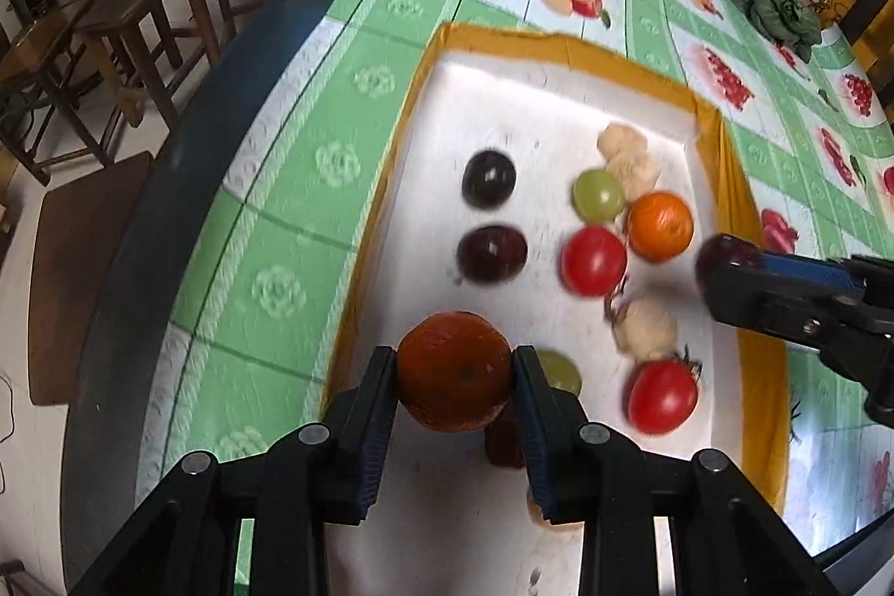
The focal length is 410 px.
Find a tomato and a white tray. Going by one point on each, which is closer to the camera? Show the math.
Tomato: at (593, 261), depth ≈ 16.4 cm
White tray: at (539, 99), depth ≈ 22.8 cm
Comparison: 16.4 < 22.8
Answer: tomato
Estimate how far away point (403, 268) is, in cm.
17.1
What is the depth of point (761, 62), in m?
0.359
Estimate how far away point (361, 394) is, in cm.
9.3
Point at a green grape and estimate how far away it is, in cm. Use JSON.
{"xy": [598, 195], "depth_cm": 18.5}
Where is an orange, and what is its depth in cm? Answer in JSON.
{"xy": [454, 381], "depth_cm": 10.3}
